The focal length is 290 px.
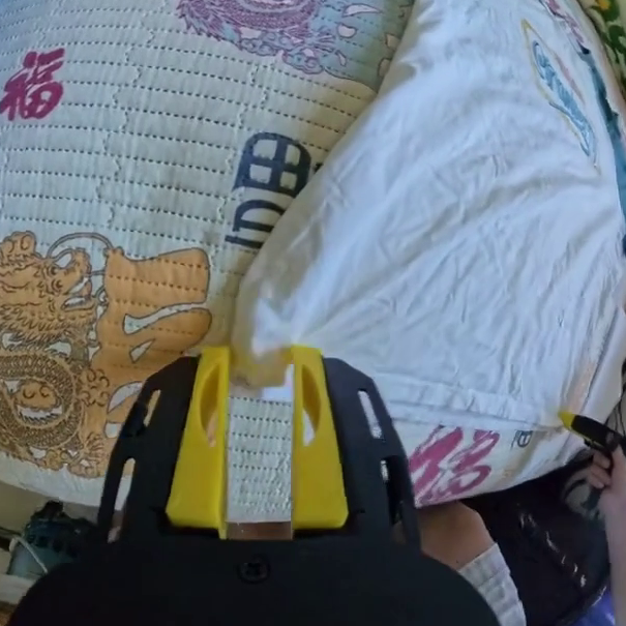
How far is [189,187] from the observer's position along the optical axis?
0.449 ft

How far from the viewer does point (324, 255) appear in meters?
0.163

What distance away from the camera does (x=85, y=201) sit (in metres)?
0.117

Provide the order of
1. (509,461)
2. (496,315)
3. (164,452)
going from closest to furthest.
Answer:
(164,452)
(496,315)
(509,461)

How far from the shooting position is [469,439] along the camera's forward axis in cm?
27.6

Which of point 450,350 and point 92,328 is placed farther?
point 450,350

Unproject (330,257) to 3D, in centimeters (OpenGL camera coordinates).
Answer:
(1.0, 3.2, -16.5)

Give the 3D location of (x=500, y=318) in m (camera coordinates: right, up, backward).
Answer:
(0.170, -0.001, -0.237)

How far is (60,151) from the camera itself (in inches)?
4.04

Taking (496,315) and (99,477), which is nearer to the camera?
(99,477)

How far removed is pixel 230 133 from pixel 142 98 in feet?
0.173

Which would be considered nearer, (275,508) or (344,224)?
(344,224)

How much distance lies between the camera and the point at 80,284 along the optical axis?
0.125 metres

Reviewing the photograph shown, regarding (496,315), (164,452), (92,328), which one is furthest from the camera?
(496,315)

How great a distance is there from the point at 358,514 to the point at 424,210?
0.604ft

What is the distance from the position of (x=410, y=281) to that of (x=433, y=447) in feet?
0.560

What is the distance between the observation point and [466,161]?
0.187 metres

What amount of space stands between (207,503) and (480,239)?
0.243m

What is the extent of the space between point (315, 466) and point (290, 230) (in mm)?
121

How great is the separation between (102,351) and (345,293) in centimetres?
15.0

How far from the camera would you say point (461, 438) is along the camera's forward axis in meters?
0.270

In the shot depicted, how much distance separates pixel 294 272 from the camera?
161 mm

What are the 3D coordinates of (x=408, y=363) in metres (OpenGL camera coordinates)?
(0.073, -0.037, -0.215)
